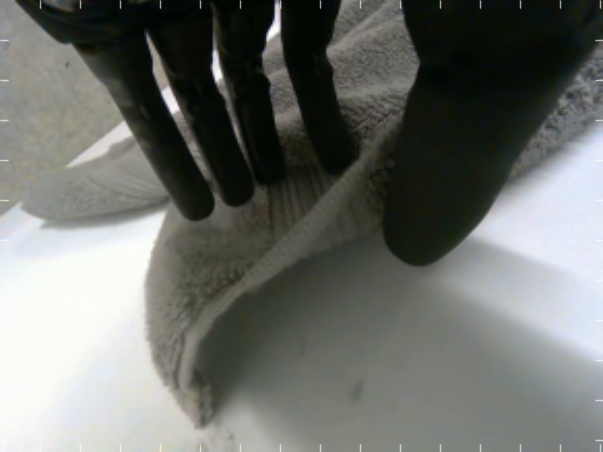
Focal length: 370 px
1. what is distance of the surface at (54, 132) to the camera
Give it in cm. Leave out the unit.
52.6
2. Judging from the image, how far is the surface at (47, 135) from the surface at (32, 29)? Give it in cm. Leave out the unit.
13.4
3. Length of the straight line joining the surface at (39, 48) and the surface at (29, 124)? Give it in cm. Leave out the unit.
10.2
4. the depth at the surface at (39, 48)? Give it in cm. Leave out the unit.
48.9
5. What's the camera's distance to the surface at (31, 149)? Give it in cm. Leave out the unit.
51.8
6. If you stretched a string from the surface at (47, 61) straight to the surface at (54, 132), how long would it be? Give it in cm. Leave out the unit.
9.4
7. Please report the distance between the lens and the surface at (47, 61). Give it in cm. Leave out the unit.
49.7
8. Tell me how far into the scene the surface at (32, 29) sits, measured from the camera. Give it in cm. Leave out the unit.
48.0
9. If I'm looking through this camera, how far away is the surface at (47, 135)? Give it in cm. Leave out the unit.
52.3
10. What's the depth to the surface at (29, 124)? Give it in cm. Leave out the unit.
50.9
